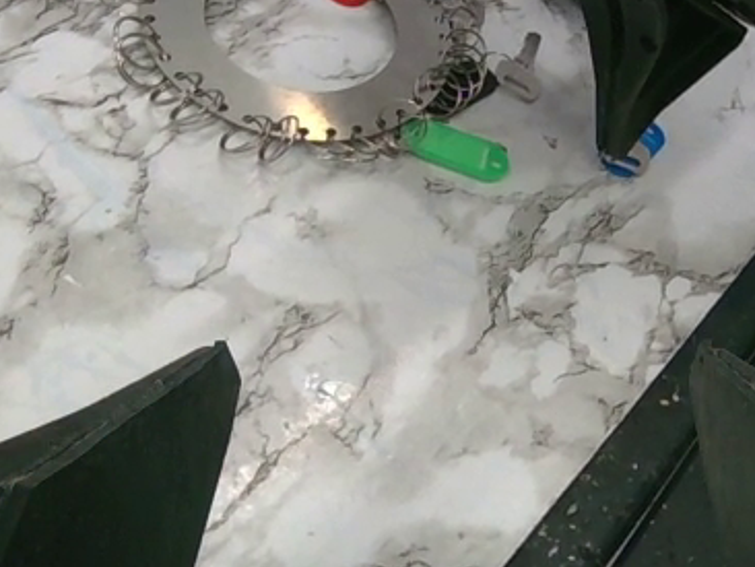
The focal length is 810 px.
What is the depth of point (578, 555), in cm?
28.5
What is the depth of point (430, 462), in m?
0.283
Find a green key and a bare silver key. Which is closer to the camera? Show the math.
Green key: pixel (438, 143), depth: about 35.8 cm
Bare silver key: pixel (516, 73), depth: about 40.4 cm
Compare the depths: 35.8 < 40.4
Closer: green key
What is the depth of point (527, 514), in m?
0.285
